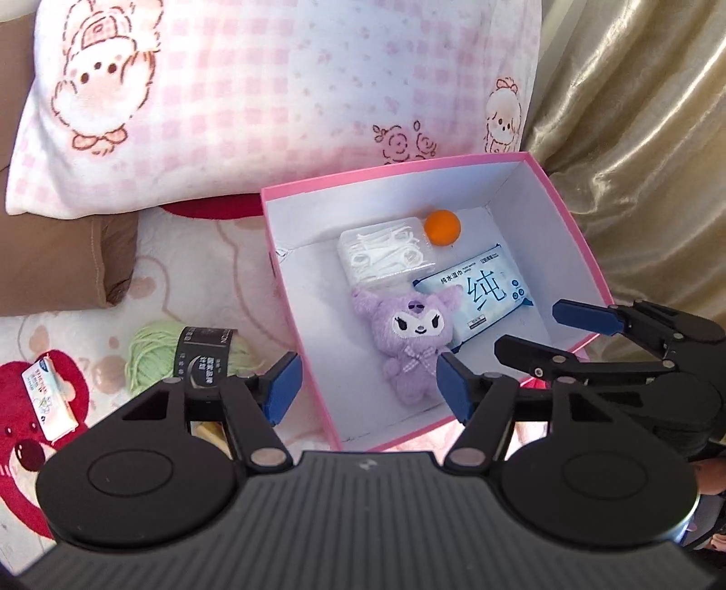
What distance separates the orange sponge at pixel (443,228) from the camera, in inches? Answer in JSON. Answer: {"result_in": 13.6}
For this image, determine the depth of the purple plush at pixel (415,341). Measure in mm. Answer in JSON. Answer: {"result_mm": 289}
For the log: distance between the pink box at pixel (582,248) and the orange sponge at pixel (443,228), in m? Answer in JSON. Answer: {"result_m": 0.149}
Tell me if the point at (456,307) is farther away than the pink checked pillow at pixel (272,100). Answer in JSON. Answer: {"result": true}
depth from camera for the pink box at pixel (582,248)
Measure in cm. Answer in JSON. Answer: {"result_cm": 28.8}
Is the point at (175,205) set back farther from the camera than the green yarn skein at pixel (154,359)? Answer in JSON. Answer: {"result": true}
